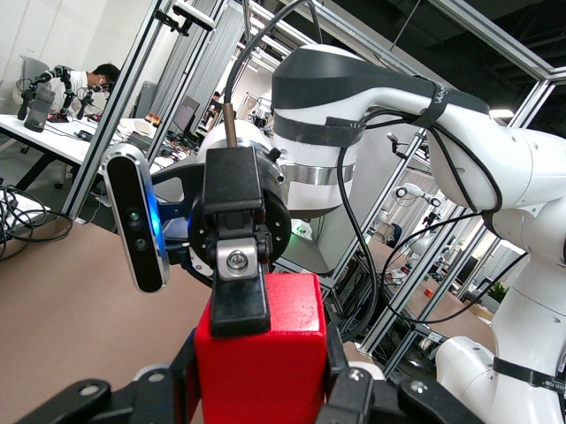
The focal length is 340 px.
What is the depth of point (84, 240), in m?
0.97
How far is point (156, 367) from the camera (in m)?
0.12
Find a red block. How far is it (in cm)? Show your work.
Location: (262, 377)
Endpoints: (196, 348), (326, 348)
Apparent span = 326 - 196 = 130 px
Physical span ≈ 4.6 cm
Depth = focal length * physical span / apparent span = 340 * 4.6 / 130 = 12.0 cm
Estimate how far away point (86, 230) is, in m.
1.02
